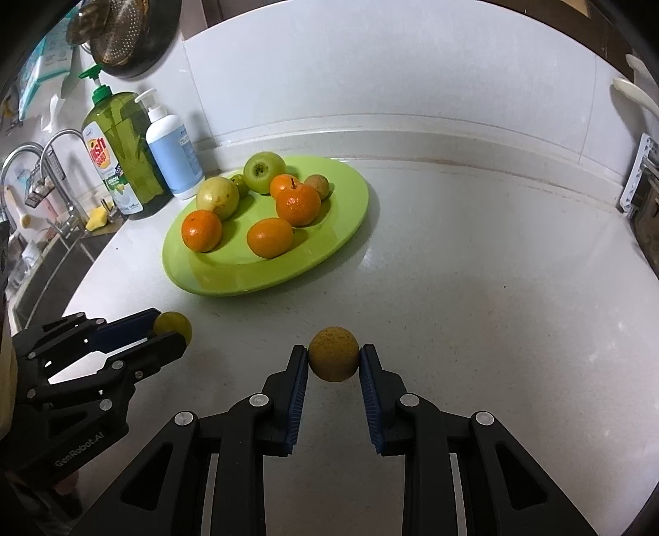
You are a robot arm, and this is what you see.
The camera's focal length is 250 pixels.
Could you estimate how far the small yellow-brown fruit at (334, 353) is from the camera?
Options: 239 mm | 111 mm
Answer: 111 mm
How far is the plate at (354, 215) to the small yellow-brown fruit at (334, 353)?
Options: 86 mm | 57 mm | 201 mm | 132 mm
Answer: 132 mm
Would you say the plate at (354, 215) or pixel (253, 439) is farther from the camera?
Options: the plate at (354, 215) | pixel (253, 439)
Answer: the plate at (354, 215)
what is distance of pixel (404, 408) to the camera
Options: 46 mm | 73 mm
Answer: 73 mm
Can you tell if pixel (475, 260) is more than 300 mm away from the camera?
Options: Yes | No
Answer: No
